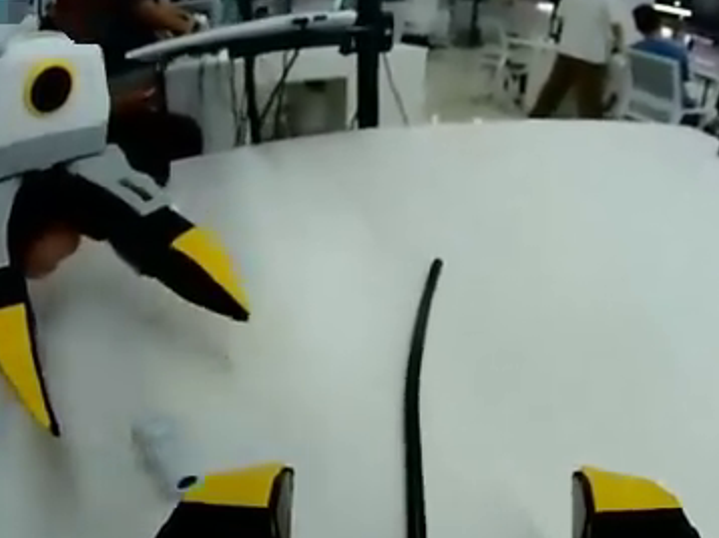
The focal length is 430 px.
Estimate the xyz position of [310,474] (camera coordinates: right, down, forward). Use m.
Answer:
(-0.021, 0.078, 0.149)

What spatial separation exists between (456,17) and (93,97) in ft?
19.647

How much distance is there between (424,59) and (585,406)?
1.986 metres

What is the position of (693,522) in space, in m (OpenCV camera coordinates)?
(0.128, 0.103, 0.107)

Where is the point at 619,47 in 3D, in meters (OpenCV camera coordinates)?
(2.032, -1.824, 2.629)

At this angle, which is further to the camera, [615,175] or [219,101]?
[219,101]

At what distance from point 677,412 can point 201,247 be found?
0.776 ft

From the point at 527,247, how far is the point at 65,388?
0.994 feet

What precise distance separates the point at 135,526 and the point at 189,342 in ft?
0.343

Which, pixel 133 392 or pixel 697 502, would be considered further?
pixel 133 392

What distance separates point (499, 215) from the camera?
32.3cm

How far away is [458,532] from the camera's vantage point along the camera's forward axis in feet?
0.414

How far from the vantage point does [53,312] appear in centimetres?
23.2

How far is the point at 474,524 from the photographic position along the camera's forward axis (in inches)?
5.04

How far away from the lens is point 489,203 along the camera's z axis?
34.2cm

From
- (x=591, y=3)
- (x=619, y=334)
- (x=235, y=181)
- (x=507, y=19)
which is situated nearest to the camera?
(x=619, y=334)

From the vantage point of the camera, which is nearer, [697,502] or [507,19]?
[697,502]

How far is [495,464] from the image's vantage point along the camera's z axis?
149mm

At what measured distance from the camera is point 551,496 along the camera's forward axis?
13.3 centimetres

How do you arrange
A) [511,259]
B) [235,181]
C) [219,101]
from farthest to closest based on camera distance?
[219,101]
[235,181]
[511,259]

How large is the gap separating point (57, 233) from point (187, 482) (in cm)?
14.8

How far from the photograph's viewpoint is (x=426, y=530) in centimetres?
12.8

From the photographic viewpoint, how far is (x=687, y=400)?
159 mm
